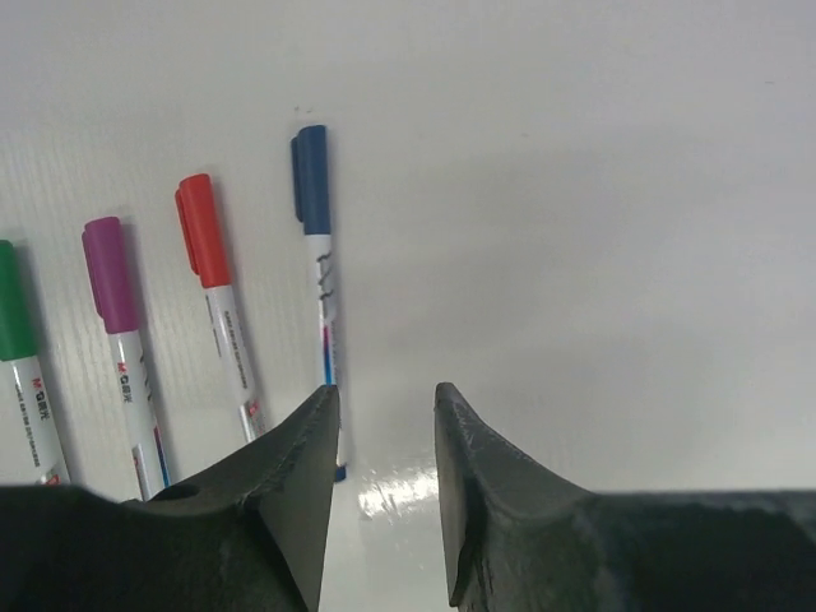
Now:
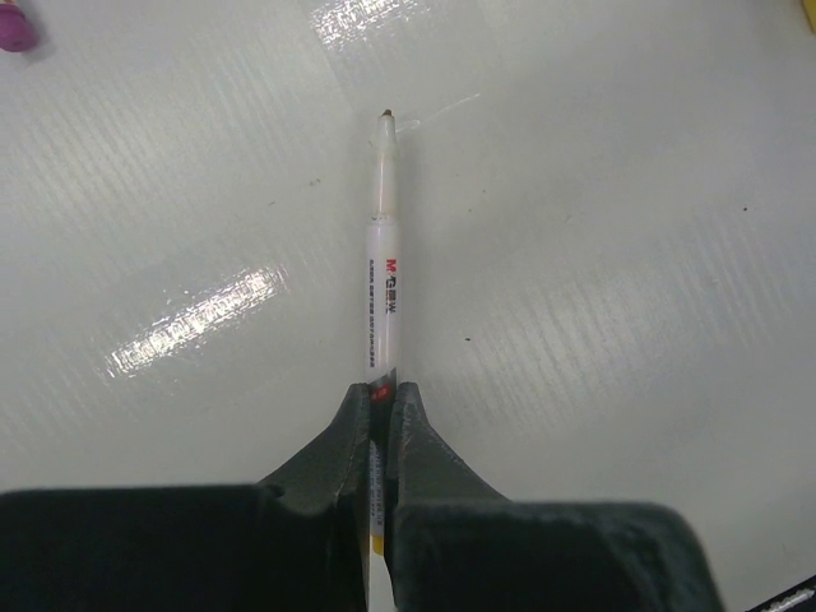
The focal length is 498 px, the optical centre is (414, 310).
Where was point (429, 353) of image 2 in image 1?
out of view
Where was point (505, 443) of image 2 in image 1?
out of view
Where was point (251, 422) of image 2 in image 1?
out of view
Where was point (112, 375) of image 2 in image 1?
out of view
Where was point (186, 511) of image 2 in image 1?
on the gripper
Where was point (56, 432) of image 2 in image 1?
out of view
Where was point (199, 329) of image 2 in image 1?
out of view
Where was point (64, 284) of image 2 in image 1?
out of view
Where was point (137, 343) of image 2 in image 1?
out of view
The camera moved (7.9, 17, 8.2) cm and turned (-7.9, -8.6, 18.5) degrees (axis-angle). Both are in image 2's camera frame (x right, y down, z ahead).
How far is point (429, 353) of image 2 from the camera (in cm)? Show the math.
Match in image 1: out of view, so can't triangulate
Estimated depth ~ 16.1 cm
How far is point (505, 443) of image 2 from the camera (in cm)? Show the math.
Match in image 1: out of view, so can't triangulate
Estimated depth ~ 16.8 cm
